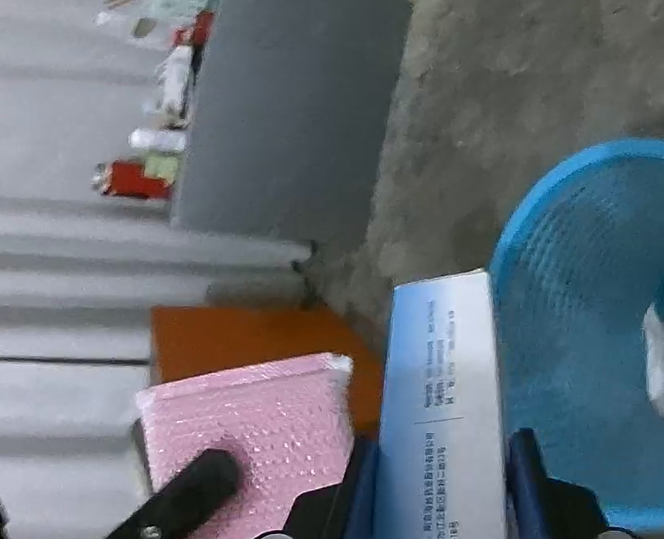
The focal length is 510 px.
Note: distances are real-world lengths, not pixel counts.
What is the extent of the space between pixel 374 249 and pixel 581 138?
501mm

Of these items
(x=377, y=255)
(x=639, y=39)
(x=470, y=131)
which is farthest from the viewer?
(x=377, y=255)

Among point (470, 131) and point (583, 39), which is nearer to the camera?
point (583, 39)

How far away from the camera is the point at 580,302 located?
14.51 inches

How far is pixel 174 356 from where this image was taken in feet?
2.696

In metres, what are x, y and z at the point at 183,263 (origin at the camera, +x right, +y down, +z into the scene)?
(-0.348, -0.019, 1.155)

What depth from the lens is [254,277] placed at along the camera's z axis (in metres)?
1.212

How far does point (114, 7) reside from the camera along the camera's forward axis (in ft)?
2.927

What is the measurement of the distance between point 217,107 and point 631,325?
2.410 ft

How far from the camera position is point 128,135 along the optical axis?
108.2 centimetres

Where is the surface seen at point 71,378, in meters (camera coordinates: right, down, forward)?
(-0.598, 0.220, 1.023)

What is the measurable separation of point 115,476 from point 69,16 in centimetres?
110.2

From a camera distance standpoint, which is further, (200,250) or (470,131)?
(200,250)

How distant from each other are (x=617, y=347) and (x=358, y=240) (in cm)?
68.3

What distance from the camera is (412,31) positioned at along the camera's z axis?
96.4cm

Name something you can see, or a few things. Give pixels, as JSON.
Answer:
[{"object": "pouch", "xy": [260, 410]}]

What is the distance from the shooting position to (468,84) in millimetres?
800

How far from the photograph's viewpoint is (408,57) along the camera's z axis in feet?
3.201
